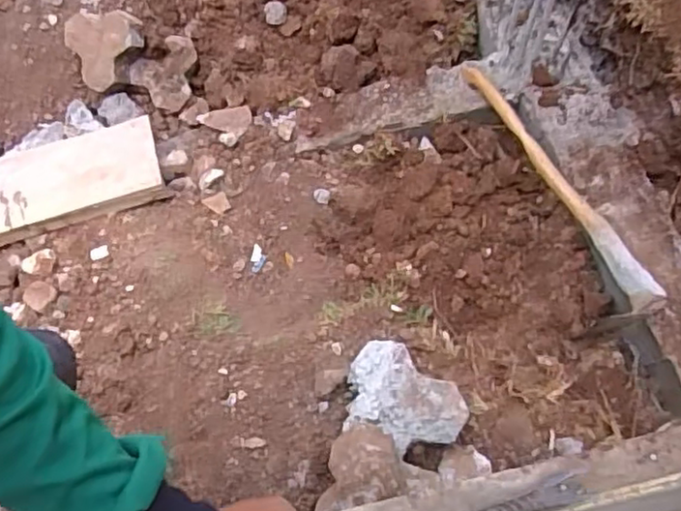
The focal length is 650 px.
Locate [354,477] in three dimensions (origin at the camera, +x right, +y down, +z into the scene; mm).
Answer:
(19, 321, 967)

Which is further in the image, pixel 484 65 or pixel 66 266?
pixel 484 65

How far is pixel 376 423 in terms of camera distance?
1.050m

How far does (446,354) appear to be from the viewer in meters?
1.175

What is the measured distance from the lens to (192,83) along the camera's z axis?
1.753 meters

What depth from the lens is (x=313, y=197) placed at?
1.580 m

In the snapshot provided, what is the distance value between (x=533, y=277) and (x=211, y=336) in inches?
29.92

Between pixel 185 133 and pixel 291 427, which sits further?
pixel 185 133

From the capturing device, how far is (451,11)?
1739mm

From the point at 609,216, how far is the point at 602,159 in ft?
0.505

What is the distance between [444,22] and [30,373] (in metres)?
1.618

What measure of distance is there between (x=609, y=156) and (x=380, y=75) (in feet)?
1.954

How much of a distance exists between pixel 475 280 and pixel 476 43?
2.183ft

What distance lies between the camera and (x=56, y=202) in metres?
1.474

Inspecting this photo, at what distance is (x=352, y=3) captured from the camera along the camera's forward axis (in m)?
1.752

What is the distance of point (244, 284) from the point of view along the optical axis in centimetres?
140.9

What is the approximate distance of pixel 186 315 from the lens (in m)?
1.320

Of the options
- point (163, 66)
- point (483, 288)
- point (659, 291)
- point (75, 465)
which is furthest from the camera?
point (163, 66)

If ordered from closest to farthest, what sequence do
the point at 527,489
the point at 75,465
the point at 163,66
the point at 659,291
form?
1. the point at 75,465
2. the point at 527,489
3. the point at 659,291
4. the point at 163,66

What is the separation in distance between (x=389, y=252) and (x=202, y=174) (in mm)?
497

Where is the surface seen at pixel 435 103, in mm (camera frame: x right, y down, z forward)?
(240, -388, 1656)

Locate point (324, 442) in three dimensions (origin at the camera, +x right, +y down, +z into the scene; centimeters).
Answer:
(-2.8, 31.5, 112.1)

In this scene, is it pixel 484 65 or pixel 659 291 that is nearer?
pixel 659 291
